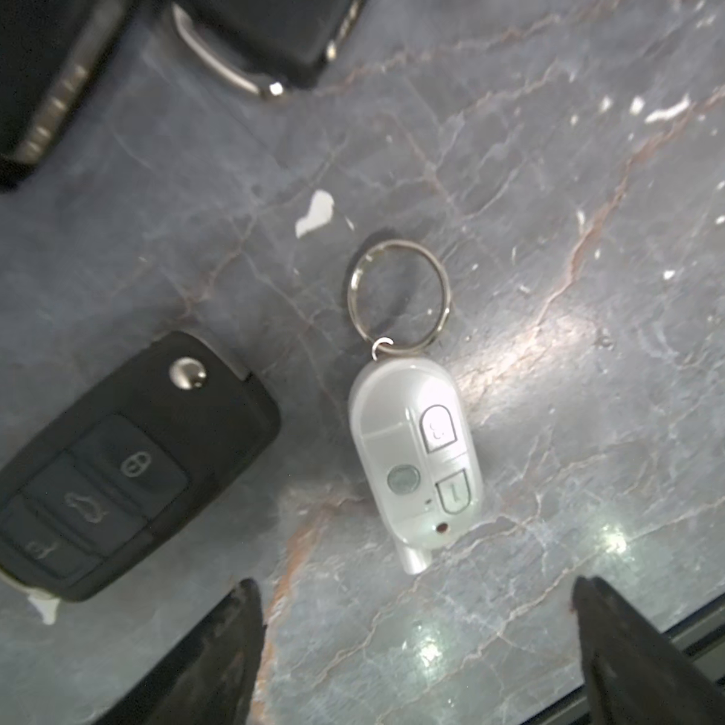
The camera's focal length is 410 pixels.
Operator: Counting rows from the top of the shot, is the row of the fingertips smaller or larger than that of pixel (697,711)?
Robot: Smaller.
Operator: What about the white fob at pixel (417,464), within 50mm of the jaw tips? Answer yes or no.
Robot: Yes.
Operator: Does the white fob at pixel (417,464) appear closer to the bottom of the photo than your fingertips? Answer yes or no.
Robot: No.
